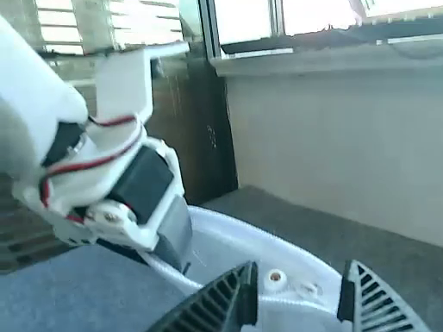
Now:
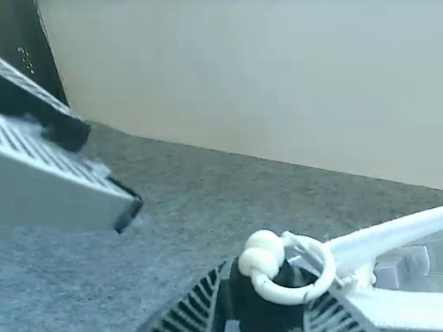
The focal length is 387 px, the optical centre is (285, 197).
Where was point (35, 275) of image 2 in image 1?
hidden
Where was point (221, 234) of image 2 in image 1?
hidden
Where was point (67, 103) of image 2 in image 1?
[236, 171]
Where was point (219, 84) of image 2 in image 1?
[374, 166]
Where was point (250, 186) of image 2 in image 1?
[399, 270]
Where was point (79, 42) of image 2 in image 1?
[254, 124]
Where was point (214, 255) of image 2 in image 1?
out of view
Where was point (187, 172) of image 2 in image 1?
[336, 247]
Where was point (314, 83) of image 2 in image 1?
out of view
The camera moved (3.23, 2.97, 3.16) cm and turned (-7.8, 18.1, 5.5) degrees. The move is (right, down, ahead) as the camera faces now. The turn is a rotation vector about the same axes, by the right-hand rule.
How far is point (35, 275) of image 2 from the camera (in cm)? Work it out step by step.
Match in image 1: hidden, so can't triangulate
Estimated depth: about 35.7 cm
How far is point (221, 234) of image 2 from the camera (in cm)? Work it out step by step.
Match in image 1: hidden, so can't triangulate
Estimated depth: about 40.0 cm
